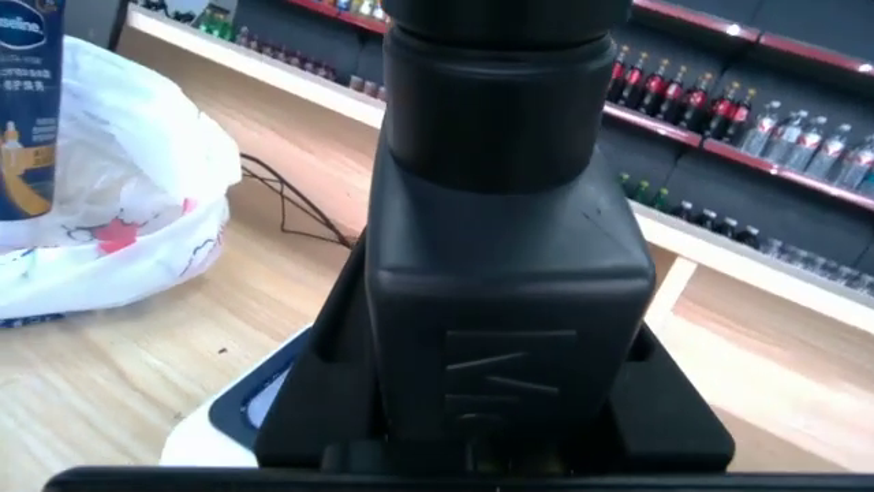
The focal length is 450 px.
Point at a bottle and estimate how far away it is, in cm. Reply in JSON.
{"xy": [833, 148], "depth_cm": 159.0}
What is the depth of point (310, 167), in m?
0.635
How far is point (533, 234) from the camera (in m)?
0.060
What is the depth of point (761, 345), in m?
0.480
